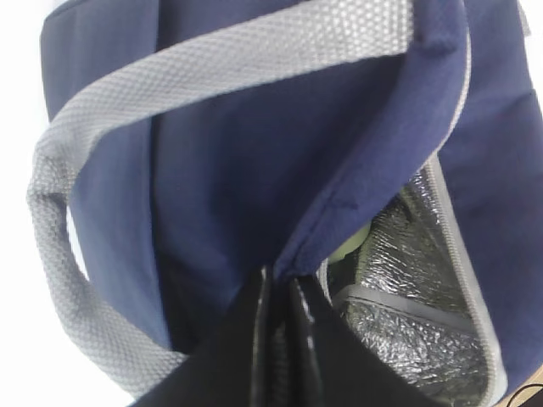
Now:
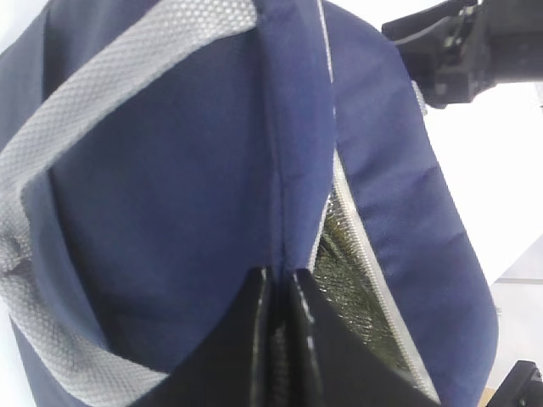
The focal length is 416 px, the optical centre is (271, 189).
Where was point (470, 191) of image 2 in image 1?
out of view
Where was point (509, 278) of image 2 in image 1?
out of view
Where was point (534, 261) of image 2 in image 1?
out of view
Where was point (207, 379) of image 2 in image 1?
on the gripper
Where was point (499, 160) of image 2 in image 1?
out of view
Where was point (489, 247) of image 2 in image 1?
out of view
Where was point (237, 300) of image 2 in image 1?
on the gripper
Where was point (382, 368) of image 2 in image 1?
on the gripper
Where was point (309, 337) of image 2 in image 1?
on the gripper
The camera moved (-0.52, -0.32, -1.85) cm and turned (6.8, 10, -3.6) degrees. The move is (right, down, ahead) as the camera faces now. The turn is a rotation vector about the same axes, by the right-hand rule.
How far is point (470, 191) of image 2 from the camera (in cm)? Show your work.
In image 1: out of view, so can't triangulate
Depth: about 60.5 cm
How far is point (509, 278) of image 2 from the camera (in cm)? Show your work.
In image 1: out of view, so can't triangulate
Depth: about 94.3 cm
